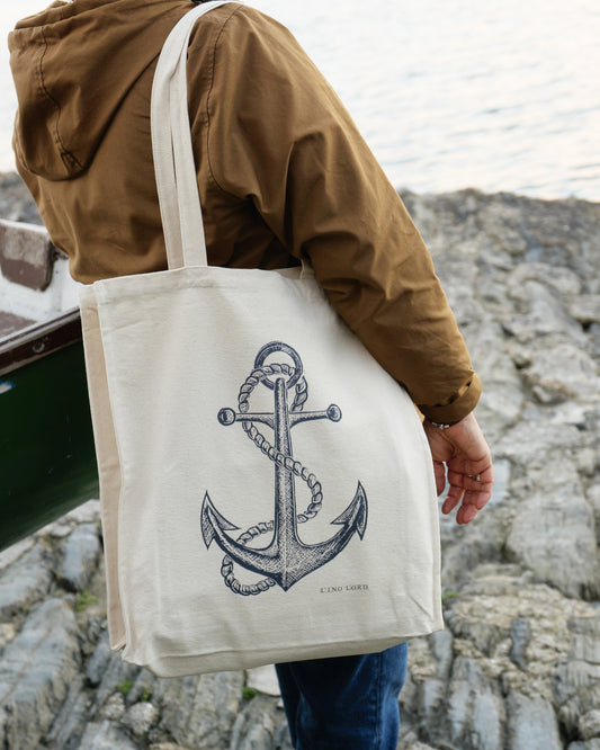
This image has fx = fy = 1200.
check: width of the anchor print at pixel (286, 519) < 0.33 metres? (yes/no) Answer: Yes
How long is the anchor print at pixel (286, 519), as best you can tell in meters? Reply in plain English. Answer: From one end to the other, the anchor print at pixel (286, 519) is roughly 0.27 metres.
How far is the anchor print at pixel (286, 519) away from the jacket cuff at pixel (455, 404) in meters? Reply in plain English. Answer: The Euclidean distance from the anchor print at pixel (286, 519) to the jacket cuff at pixel (455, 404) measures 0.27 metres.
